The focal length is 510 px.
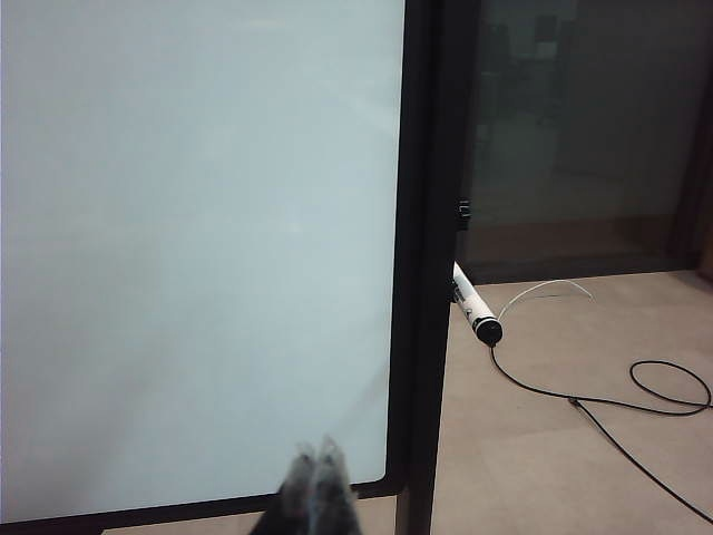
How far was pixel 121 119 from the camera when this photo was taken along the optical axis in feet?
0.880

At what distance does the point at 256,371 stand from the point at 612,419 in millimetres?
1443

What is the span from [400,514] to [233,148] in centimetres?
32.7

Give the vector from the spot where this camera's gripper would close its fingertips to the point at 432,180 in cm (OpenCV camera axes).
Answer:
(4.9, -8.6, 19.5)

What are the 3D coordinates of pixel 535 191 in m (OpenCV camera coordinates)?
(0.737, -0.319, 2.172)

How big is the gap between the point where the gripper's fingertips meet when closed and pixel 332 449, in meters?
0.306

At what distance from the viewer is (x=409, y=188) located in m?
0.302

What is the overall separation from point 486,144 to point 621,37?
64.1cm

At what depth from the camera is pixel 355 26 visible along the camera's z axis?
10.51 inches

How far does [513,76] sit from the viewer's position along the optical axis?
1.939 meters

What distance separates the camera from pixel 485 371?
170.1 cm

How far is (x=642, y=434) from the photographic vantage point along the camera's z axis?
1.431 meters

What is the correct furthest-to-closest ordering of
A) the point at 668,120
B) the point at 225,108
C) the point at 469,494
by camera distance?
the point at 668,120 > the point at 469,494 > the point at 225,108

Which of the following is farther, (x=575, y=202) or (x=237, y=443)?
(x=575, y=202)

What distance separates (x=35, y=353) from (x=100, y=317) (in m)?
0.049

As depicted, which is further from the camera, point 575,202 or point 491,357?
point 575,202

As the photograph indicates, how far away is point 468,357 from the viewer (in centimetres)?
177.8

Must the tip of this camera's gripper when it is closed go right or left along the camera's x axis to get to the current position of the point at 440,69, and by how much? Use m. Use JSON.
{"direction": "right", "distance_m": 0.049}

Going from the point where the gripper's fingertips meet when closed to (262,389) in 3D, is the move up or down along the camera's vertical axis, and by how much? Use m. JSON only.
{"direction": "down", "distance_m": 0.049}

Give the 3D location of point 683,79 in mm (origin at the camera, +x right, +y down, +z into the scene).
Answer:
(1319, -766, 2089)

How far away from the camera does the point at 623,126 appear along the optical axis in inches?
83.67

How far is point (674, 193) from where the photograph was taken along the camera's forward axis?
2.323 meters

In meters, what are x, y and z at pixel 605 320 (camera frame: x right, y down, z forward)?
(0.971, 0.218, 2.038)

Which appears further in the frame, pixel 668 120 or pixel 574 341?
pixel 668 120

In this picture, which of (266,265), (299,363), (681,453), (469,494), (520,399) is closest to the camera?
(266,265)

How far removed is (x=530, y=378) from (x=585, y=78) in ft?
3.933

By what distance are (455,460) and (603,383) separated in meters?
0.635
